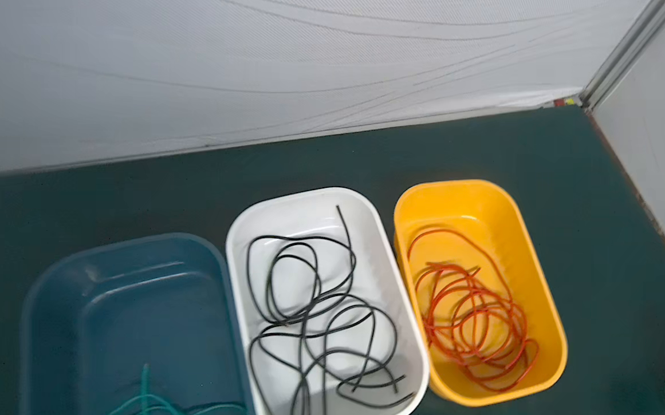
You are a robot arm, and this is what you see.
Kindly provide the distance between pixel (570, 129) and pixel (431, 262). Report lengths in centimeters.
36.6 centimeters
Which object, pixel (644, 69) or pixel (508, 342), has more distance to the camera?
pixel (644, 69)
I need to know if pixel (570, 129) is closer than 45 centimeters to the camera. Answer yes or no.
no
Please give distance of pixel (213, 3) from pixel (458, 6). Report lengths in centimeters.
27.7 centimeters
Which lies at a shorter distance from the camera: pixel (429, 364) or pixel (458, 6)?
pixel (429, 364)
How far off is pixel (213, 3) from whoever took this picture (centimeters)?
42.3 centimeters
